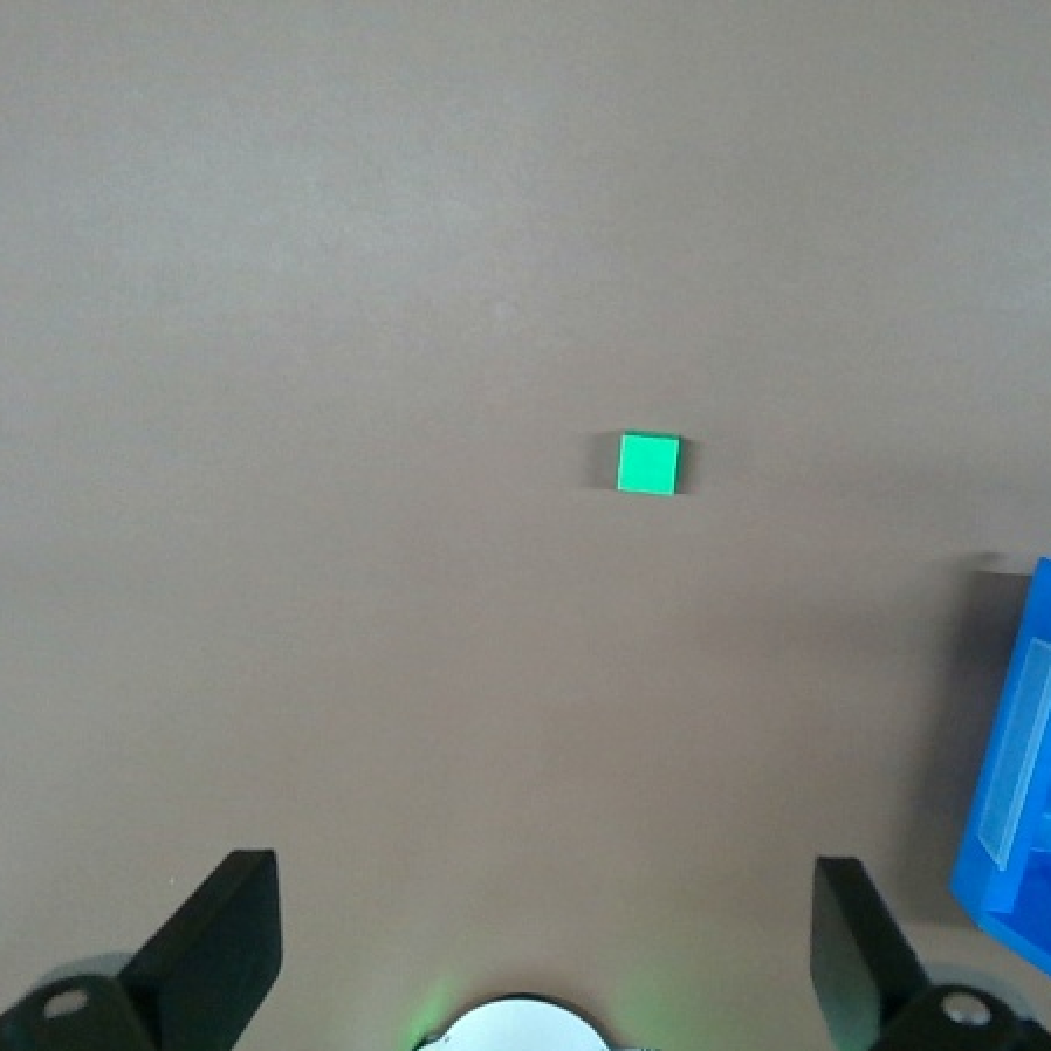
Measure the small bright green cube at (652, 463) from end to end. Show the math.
Actual span ≈ 3.7 cm
Edges: (618, 460), (676, 465)
Span in the image = √((676 − 618)² + (465 − 460)²) = 58 px
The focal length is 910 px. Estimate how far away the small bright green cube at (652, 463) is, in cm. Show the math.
Distance = focal length × actual span / span in the image = 910 × 3.7 / 58 = 58.1 cm
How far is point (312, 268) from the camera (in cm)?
57.9
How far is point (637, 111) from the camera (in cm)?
54.1
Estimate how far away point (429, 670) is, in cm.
64.3
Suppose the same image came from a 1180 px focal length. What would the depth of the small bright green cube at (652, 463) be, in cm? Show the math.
Distance = focal length × actual span / span in the image = 1180 × 3.7 / 58 = 75.3 cm
